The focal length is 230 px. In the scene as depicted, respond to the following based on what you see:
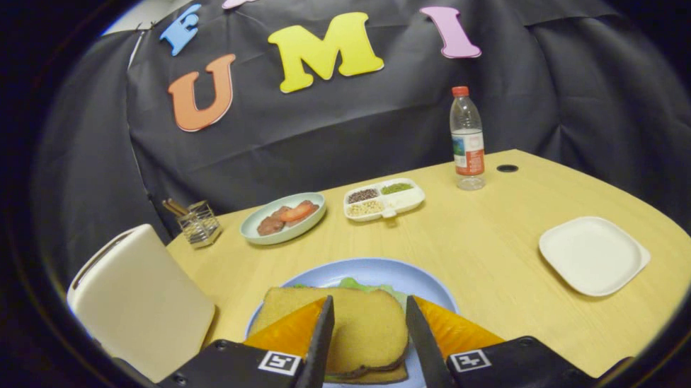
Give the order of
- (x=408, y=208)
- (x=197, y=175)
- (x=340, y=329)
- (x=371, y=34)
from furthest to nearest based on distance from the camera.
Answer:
(x=197, y=175) → (x=371, y=34) → (x=408, y=208) → (x=340, y=329)

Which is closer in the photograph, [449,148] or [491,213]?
[491,213]

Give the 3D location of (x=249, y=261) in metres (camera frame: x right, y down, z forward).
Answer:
(-0.186, 0.142, 0.388)

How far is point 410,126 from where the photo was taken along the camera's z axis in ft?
2.360

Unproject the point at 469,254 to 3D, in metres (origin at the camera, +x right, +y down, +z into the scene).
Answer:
(0.155, 0.088, 0.248)

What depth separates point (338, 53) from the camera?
0.635m

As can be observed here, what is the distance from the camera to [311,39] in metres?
0.612

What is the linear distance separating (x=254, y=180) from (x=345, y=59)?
22.86 inches

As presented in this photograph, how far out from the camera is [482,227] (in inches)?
11.47

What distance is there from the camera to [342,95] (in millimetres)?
691

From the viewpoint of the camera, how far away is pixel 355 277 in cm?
24.3

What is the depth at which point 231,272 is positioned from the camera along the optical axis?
0.363 m

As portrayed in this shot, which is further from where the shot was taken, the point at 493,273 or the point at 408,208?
the point at 408,208

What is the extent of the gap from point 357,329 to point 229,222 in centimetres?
64.4

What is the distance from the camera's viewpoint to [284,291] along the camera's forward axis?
181mm

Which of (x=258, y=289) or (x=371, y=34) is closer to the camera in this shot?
(x=258, y=289)

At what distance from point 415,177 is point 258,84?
64.1cm

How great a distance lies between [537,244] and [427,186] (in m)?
0.315

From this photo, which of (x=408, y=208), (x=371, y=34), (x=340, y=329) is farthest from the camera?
(x=371, y=34)

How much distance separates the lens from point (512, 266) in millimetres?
197

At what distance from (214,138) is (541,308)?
38.53 inches

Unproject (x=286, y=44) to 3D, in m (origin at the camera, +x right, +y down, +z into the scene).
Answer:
(-0.236, -0.608, 0.616)

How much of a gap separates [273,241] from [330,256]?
13.7cm
